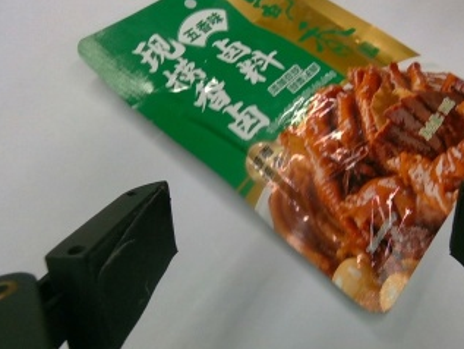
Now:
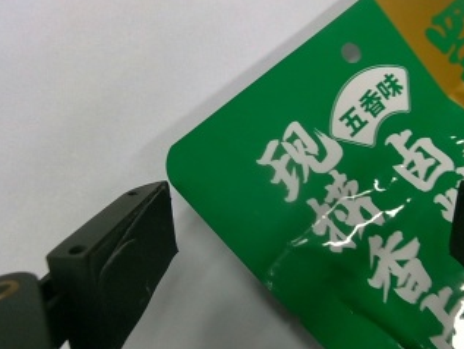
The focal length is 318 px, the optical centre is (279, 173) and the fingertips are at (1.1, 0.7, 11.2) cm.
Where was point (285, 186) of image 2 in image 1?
[149, 64]
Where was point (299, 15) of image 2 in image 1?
out of view
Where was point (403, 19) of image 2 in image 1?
out of view
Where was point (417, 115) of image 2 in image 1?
[233, 31]
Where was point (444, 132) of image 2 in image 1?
[248, 38]
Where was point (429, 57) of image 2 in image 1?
[240, 5]
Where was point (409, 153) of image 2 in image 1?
[226, 48]
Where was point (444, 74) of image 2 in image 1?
[250, 13]
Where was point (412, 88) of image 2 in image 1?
[229, 19]
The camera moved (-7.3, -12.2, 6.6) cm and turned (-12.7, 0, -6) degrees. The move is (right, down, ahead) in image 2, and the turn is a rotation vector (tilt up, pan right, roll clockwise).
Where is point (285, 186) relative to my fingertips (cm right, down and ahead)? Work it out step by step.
Match in image 1: (149, 64)
Lens distortion: small
Without the rotation = (149, 64) rotated by (12.7, 0, 6) degrees = (151, -38)
Disparity in y = -38 - 186 = -224 px
Pixels from centre = -38 - 173 = -211 px
Depth = (focal length × move down - pixels from centre × move ahead) / disparity = (318 × (-12.2) - (-211) × 6.6) / (-224) = (-3879.6 - (-1392.6)) / (-224) = -2487 / (-224) = 11.1 cm
Right of the camera = (x - centre x) × depth / focal length = (285 - 279) × 11.1 / 318 = 0.2 cm
Down from the camera = (y - centre y) × depth / focal length = (186 - 173) × 11.1 / 318 = 0.5 cm
Offset = (right, down, depth) - fingertips = (0.2, 0.5, 11.1) - (1.1, 0.7, 11.2) = (-0.9, -0.2, -0.1) cm
Is that point where the fingertips would close? yes
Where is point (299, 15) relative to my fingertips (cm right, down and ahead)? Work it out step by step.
Match in image 1: out of view, so can't triangulate
Depth ≈ 14.2 cm
Right of the camera = (x - centre x) × depth / focal length = (299 - 279) × 14.2 / 318 = 0.9 cm
Down from the camera = (y - centre y) × depth / focal length = (15 - 173) × 14.2 / 318 = -7.1 cm
Offset = (right, down, depth) - fingertips = (0.9, -7.1, 14.2) - (1.1, 0.7, 11.2) = (-0.2, -7.8, 3.0) cm
Is that point where the fingertips would close? no
